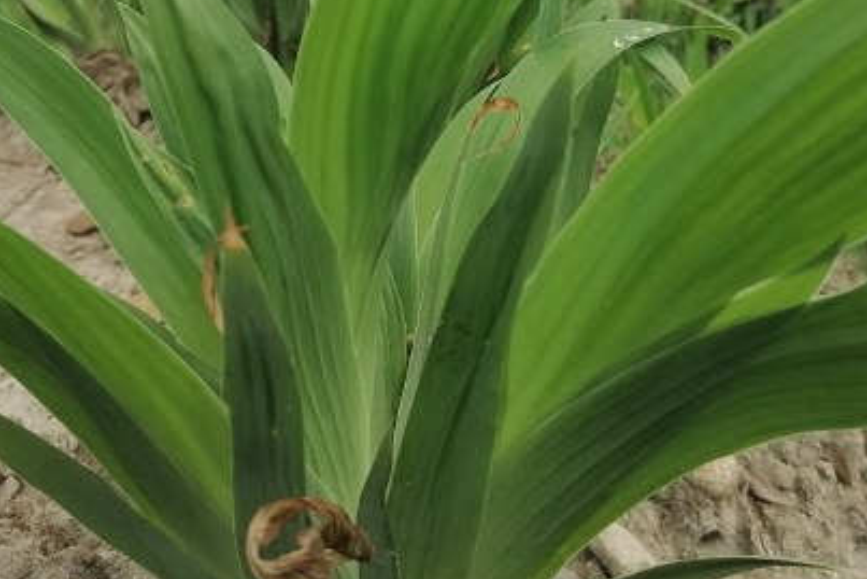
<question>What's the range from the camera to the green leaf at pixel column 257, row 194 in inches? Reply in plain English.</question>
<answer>The camera is 17.3 in from the green leaf at pixel column 257, row 194.</answer>
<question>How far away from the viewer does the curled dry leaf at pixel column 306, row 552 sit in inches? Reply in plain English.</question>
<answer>About 16.0 in.</answer>
